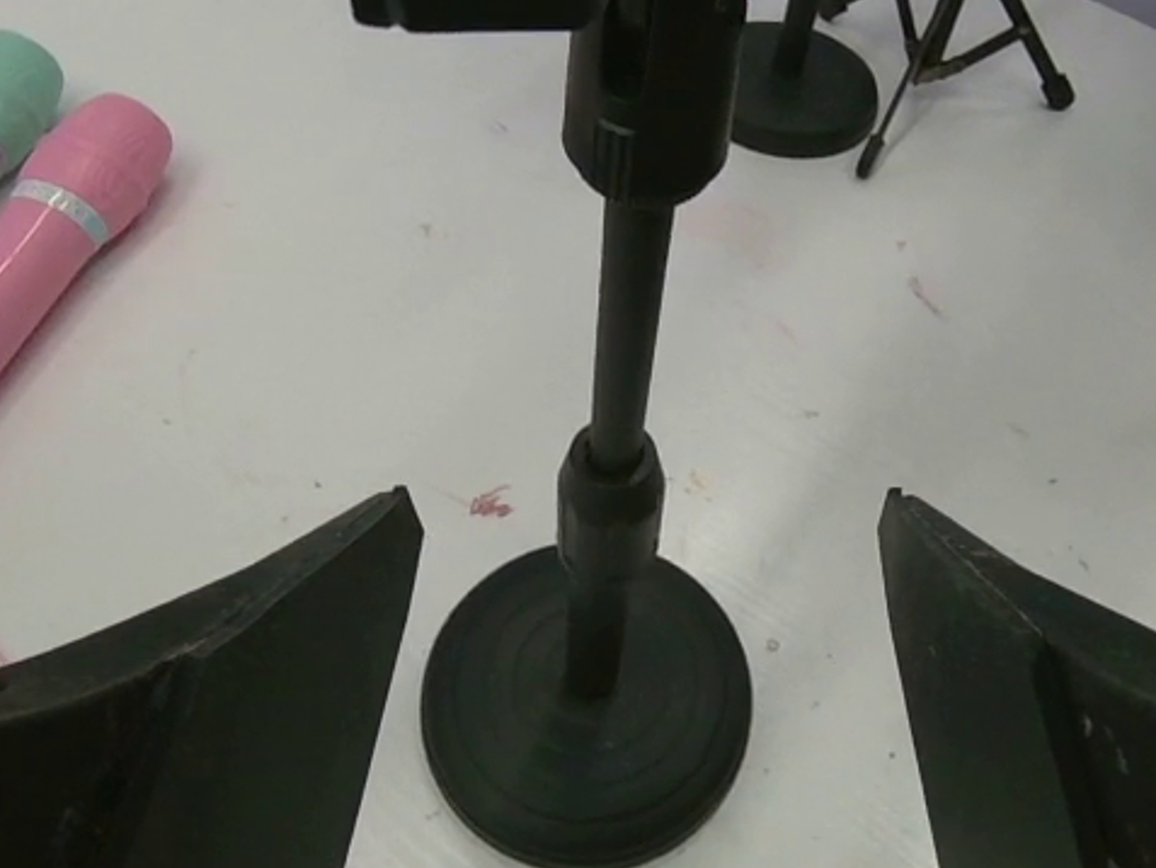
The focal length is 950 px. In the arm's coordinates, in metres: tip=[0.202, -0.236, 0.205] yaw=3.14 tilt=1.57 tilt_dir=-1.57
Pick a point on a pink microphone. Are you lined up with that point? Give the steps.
Pink microphone: pixel (86, 183)
Where the gripper would land if it went straight down: (604, 841)
Error right in the image: about -0.227 m
Error up in the image: about 0.235 m
Image right, in the arm's axes = (cos(yaw), sin(yaw)) = (cos(3.14), sin(3.14)) = (-1.000, 0.002)
Image up, in the arm's axes = (-sin(yaw), cos(yaw)) = (-0.002, -1.000)
Move = error right * image right + error up * image up = -0.227 * (-1.000, 0.002) + 0.235 * (-0.002, -1.000) = (0.227, -0.235) m
Goal = tip + move = (0.202, -0.236) + (0.227, -0.235) = (0.429, -0.471) m
Length of the move = sqrt(0.227^2 + (-0.235)^2) = 0.327 m
Lined up (within 0.02 m)? 0.327 >= 0.02, so no
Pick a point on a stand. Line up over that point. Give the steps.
Stand: pixel (587, 682)
Where the gripper would land if it went straight down: (604, 841)
Error right in the image: about -0.008 m
Error up in the image: about 0.042 m
Image right, in the arm's axes = (cos(yaw), sin(yaw)) = (cos(3.14), sin(3.14)) = (-1.000, 0.002)
Image up, in the arm's axes = (-sin(yaw), cos(yaw)) = (-0.002, -1.000)
Move = error right * image right + error up * image up = -0.008 * (-1.000, 0.002) + 0.042 * (-0.002, -1.000) = (0.008, -0.042) m
Goal = tip + move = (0.202, -0.236) + (0.008, -0.042) = (0.210, -0.278) m
Length of the move = sqrt(0.008^2 + (-0.042)^2) = 0.043 m
Already lined up (within 0.02 m)? 0.043 >= 0.02, so no
